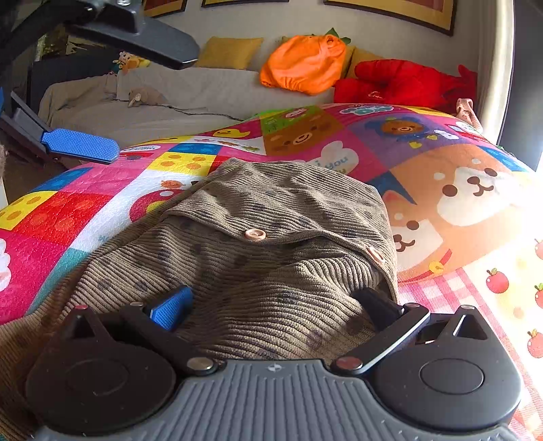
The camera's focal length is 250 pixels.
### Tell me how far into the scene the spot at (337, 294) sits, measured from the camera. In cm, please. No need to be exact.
12

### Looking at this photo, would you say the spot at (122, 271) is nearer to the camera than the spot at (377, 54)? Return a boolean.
true

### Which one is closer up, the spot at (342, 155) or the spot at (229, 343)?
spot at (229, 343)

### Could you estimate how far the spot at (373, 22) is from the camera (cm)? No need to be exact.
89

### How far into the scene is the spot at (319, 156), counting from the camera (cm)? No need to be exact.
50

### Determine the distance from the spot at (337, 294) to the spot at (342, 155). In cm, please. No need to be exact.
39

